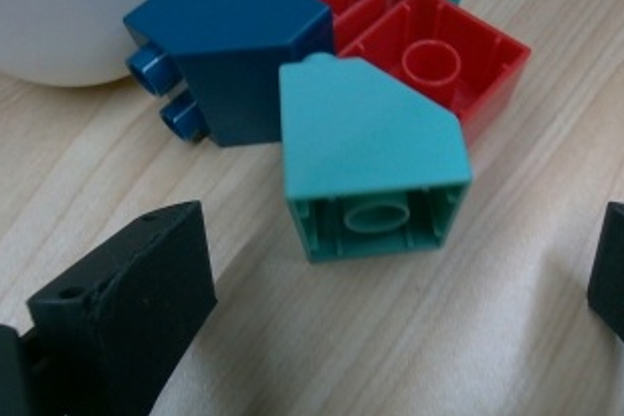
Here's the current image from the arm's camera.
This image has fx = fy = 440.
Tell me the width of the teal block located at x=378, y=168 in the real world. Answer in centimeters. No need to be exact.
3 cm
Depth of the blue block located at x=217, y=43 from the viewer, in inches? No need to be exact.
3 in
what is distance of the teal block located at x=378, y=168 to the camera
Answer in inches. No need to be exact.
3 in
